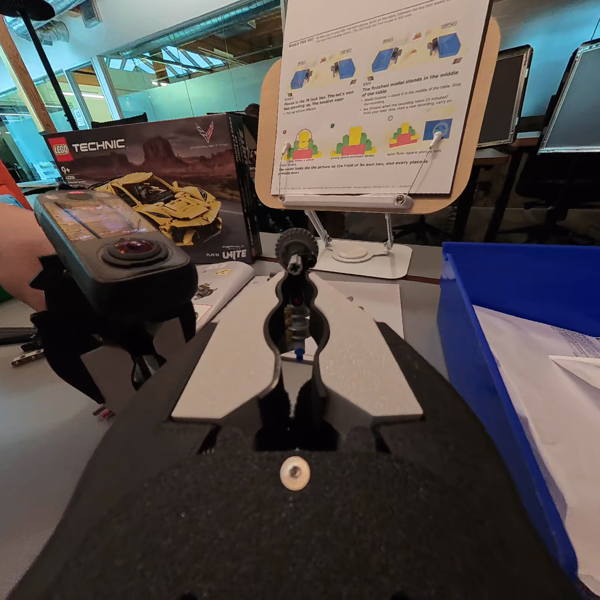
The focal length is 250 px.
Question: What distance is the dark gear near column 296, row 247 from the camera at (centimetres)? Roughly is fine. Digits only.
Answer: 16

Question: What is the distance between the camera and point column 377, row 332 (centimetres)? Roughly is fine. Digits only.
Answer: 9

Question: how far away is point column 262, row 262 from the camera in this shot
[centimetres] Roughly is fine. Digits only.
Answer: 55

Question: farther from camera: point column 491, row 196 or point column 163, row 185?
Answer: point column 491, row 196

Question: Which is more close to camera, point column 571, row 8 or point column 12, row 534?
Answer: point column 12, row 534

